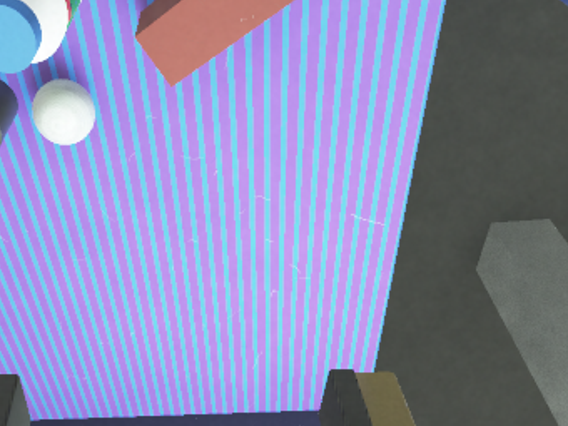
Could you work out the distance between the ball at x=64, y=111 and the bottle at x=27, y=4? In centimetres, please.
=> 8.9 cm
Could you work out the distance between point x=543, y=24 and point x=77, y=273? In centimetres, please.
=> 119.7 cm
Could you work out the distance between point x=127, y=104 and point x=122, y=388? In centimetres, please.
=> 30.6 cm
